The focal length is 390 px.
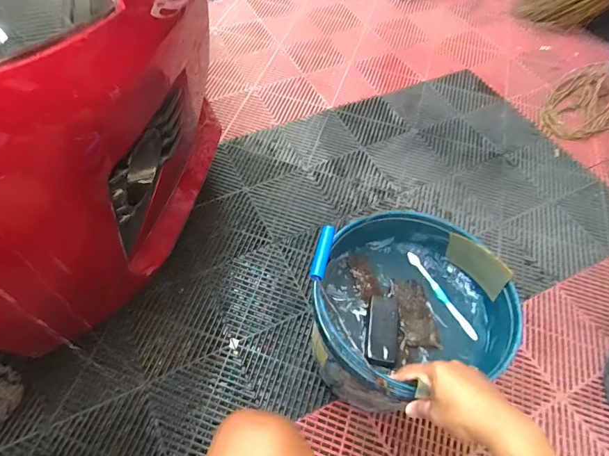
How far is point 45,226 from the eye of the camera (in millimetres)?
517

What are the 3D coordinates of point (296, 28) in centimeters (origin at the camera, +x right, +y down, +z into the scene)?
(-3.6, -84.5, 163.7)

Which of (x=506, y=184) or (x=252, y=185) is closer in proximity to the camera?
(x=252, y=185)

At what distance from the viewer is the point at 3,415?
0.618 m

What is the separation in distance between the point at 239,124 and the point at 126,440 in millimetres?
942

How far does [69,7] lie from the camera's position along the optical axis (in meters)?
0.428

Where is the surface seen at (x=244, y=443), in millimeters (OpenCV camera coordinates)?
(-72, 257, 457)

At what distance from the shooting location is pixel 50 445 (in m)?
0.727

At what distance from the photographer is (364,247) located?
0.759 metres

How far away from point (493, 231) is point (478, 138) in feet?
1.307

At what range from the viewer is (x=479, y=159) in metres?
1.304

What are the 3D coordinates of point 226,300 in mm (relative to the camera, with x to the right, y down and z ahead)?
(-190, 176, 923)

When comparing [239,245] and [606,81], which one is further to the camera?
[606,81]

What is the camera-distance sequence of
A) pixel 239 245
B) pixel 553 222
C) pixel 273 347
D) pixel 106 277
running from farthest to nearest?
pixel 553 222, pixel 239 245, pixel 273 347, pixel 106 277

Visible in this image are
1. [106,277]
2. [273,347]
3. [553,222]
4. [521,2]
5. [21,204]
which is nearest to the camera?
[21,204]

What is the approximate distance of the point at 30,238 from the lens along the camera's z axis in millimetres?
519

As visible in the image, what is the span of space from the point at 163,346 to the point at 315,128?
0.819 meters

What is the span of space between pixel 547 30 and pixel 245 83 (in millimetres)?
1417

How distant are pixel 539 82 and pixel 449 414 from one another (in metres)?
1.595

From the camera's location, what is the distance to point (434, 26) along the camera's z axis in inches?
71.10

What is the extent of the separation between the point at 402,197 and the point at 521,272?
0.368 meters

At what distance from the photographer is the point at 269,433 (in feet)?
1.527

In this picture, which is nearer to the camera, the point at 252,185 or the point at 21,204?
the point at 21,204
